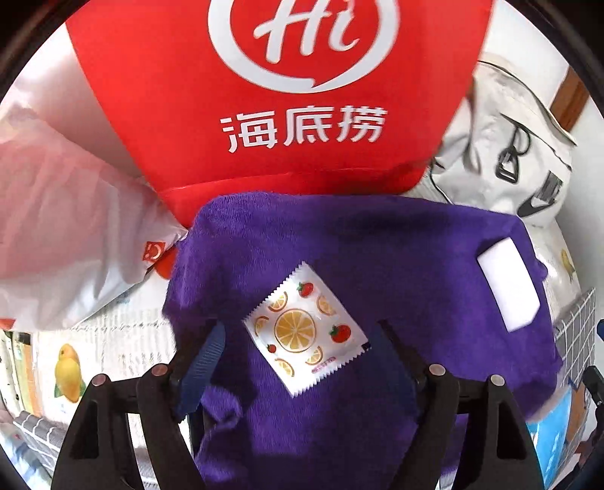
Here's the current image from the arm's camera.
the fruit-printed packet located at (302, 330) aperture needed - 6.4 centimeters
